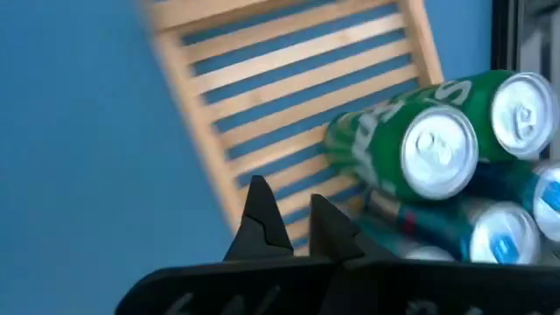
- How far off is the point at [443, 131] from whoever took this picture? (in cm) Just the number.
= 16.8
- Checking: how far is the point at [273, 249] from my camera right now? (in cm) Just the number.
= 7.0
- Could you tell me how far apart the point at [273, 249] and the point at [401, 191] really are? (in cm) Just the number.
= 13.1
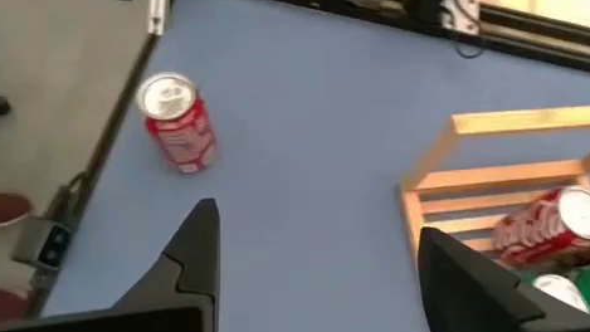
- How far off is the point at [3, 255] from whoever took this picture? (in cm) Just the number.
= 123.0
- Checking: how far is the point at [141, 248] from my camera right now? (in cm) Just the number.
= 45.6
- Could you tell me how far apart the point at [141, 248] and the point at [3, 255] really are? (in cm) Just the number.
= 105.3
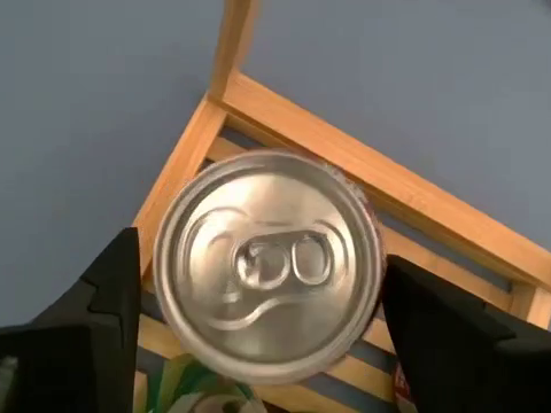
- How far off is the point at [440, 121] from whoever took this picture? (in cm) Just the number.
= 25.6
- Checking: how far is the point at [185, 248] from my camera right now? (in cm) Just the number.
= 8.6
- Could you tell me how far apart the point at [440, 133] and the point at [534, 119] really are? (in cm) Just the number.
= 8.3
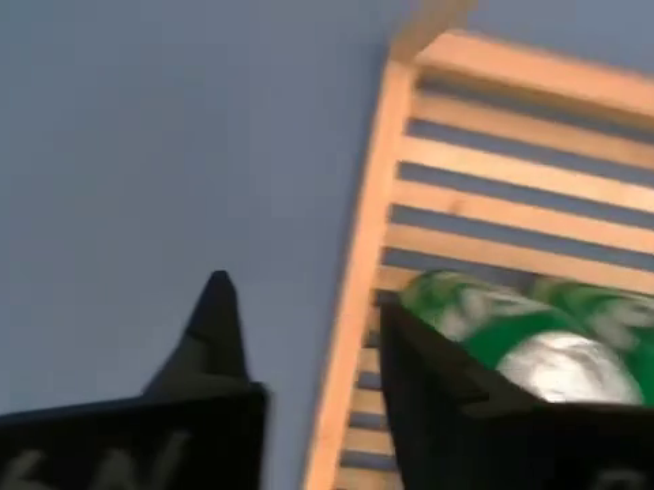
- How far off is the point at [64, 257] from whoever took this picture? (in cm) Just the number.
= 24.7
- Checking: how far is the point at [352, 317] from my camera right now? (in cm) Just the number.
= 26.1
- Could you tell me how far apart the point at [120, 240] and the point at [562, 252] really are? (in cm) Just the number.
= 27.7
